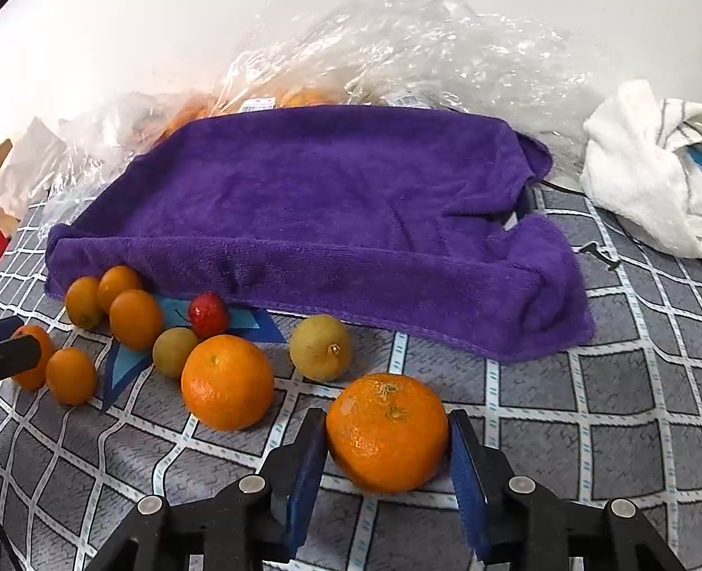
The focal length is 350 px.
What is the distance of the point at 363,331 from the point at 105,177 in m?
0.380

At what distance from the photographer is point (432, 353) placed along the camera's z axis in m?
0.150

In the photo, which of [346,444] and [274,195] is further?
[274,195]

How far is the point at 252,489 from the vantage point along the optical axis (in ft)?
0.230

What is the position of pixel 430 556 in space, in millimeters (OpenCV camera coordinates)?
(25, 92, 91)

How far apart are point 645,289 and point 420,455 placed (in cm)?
18.4

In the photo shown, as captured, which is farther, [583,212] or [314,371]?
[583,212]

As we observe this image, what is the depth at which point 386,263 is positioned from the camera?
145 mm

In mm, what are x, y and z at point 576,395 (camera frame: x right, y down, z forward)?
(98, 46, 125)

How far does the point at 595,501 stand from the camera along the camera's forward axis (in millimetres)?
91

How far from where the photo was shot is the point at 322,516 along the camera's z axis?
0.346 feet

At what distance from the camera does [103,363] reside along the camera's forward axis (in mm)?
164

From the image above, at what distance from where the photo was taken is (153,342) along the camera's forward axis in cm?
16.3

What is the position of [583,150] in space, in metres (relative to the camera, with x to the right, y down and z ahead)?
(0.231, -0.149, 0.282)

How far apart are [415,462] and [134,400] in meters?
0.142

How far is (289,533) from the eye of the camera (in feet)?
0.198

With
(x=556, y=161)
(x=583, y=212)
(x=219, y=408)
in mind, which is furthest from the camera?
(x=556, y=161)

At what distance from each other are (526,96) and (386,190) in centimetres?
23.0

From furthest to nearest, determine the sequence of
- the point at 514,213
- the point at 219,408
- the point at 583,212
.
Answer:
the point at 583,212 > the point at 514,213 > the point at 219,408

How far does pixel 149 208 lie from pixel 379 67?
278 millimetres

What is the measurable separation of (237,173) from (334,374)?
0.723 feet

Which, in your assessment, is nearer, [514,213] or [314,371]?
[314,371]

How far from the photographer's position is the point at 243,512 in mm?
62
